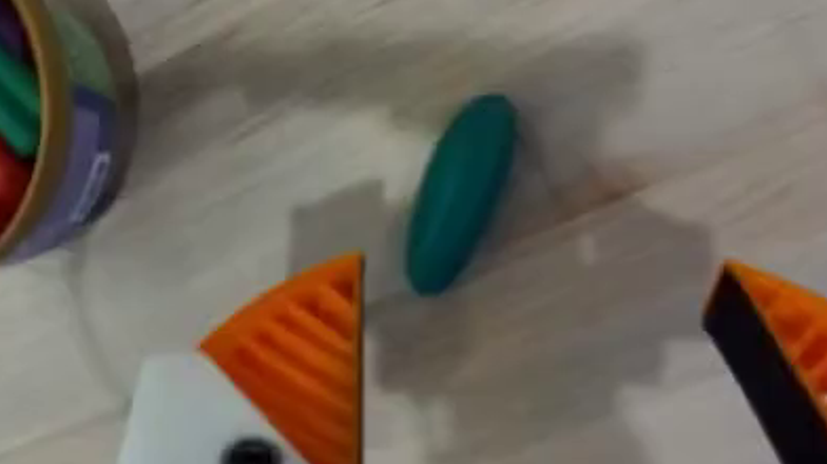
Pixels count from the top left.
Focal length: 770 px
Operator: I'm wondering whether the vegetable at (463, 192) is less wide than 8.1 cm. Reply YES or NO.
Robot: YES
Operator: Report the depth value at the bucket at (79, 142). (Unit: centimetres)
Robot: 30.2 cm
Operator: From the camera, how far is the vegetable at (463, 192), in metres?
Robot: 0.317 m
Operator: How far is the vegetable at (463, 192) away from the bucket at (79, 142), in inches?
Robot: 6.1 in
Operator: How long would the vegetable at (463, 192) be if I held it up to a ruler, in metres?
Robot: 0.088 m
